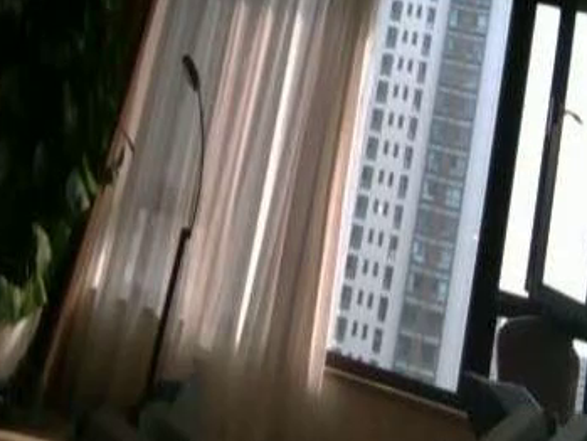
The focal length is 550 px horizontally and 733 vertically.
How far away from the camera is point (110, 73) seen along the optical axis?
7.914ft

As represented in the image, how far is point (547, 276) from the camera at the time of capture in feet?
8.445

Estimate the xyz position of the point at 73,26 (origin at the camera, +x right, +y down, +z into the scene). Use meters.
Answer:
(-0.882, -0.585, 2.188)

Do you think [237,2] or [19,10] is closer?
[19,10]

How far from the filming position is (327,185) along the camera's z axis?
2707mm

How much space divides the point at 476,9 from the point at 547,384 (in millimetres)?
1549

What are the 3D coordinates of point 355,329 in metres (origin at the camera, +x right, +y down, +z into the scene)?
(0.318, 0.414, 2.801)

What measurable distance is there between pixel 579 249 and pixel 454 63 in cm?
97.3

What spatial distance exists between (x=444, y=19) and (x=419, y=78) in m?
0.300

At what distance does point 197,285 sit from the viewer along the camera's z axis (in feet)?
8.948

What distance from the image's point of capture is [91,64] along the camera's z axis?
2.272m

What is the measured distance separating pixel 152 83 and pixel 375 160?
4.095ft

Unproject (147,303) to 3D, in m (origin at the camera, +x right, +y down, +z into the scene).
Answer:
(-0.730, 0.309, 2.749)

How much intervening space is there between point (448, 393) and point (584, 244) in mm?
890

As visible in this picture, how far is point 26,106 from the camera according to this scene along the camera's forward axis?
2.109 m

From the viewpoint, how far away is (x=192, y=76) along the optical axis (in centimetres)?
264.3

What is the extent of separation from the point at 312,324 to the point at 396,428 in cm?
52.6

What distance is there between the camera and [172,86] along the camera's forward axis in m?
2.948

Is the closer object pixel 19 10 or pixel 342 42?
pixel 19 10

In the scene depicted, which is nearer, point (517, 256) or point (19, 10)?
point (19, 10)

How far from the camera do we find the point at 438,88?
9.720 ft
